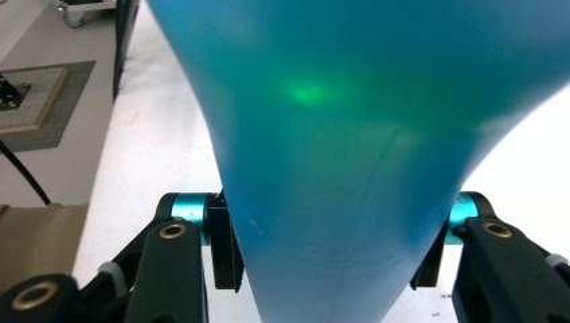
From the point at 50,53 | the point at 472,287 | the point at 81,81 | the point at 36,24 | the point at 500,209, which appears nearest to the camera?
the point at 472,287

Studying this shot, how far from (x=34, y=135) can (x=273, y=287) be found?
1568mm

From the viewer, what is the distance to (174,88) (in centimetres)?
31.5

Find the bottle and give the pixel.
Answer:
(356, 147)

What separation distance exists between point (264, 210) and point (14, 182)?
57.21 inches

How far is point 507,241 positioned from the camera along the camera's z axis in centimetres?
6.7

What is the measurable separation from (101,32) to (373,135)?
7.188 ft

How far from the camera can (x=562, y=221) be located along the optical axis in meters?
0.203

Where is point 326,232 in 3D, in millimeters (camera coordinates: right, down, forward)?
(9, 15, 62)

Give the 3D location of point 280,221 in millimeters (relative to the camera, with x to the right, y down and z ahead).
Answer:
(-1, 13, 63)

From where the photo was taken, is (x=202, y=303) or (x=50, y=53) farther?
(x=50, y=53)

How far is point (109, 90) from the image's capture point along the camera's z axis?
1402mm

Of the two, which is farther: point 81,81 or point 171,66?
point 81,81

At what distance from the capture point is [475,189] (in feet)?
0.728

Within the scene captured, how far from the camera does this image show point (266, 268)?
0.262 ft

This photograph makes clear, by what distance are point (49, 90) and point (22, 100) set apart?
0.113 meters

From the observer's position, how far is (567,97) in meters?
0.281

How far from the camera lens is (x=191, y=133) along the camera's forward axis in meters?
0.270
